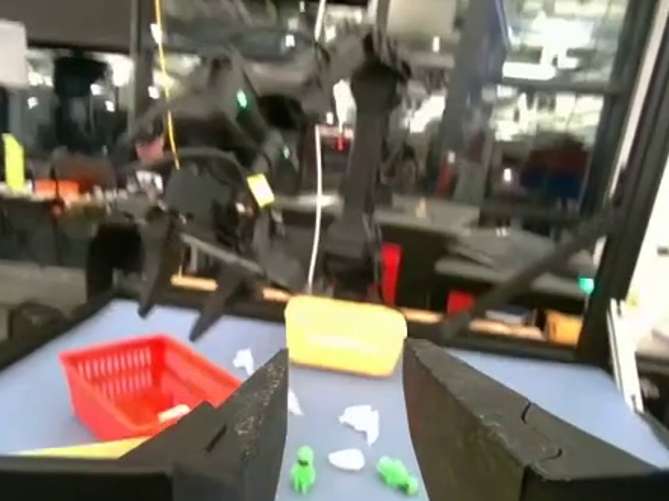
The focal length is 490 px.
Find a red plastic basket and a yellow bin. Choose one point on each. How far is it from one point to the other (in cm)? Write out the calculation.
Red plastic basket: pixel (143, 376), depth ≈ 51.2 cm
Yellow bin: pixel (344, 335), depth ≈ 65.9 cm
Offset across the image ≈ 22.8 cm
Depth offset = 65.9 − 51.2 = 14.7 cm
Distance = √(offset across the image² + depth offset²) = √(22.8² + 14.7²) = 27.1 cm
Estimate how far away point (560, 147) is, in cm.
352.8
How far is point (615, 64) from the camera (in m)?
3.029
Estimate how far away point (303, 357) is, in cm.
61.9
